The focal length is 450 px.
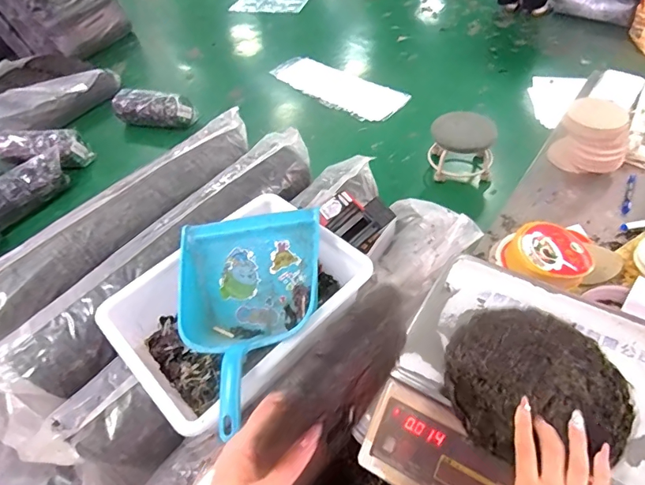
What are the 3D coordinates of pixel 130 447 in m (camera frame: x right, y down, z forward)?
(-0.282, 0.301, 0.682)

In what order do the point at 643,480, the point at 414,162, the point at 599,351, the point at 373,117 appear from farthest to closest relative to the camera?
the point at 373,117 > the point at 414,162 > the point at 599,351 > the point at 643,480

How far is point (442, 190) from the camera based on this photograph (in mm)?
2105

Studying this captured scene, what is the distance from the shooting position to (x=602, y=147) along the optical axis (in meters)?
1.077

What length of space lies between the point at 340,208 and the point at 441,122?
4.265 ft

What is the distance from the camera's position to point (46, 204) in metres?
2.240

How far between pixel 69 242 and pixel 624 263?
115.8cm

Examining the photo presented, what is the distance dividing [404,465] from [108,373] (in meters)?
0.490

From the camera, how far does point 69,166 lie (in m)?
2.272

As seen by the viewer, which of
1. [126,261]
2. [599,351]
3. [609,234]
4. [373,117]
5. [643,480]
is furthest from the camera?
[373,117]

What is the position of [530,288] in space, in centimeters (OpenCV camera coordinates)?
(29.4, 6.5, 62.4)

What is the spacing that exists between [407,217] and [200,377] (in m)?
0.480

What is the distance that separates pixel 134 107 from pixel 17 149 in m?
0.593

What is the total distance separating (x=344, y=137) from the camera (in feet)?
7.647

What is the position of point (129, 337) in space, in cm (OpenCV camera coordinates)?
(-30.2, 14.8, 71.9)

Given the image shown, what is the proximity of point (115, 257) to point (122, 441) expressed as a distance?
35.6 cm

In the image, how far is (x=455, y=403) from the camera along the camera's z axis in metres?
0.521

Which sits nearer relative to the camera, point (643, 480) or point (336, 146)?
point (643, 480)

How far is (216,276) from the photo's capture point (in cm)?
73.6

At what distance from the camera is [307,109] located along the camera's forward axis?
2.578m

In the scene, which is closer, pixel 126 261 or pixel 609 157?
pixel 126 261

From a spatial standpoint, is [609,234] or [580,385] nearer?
[580,385]

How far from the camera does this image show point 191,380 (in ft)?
2.237
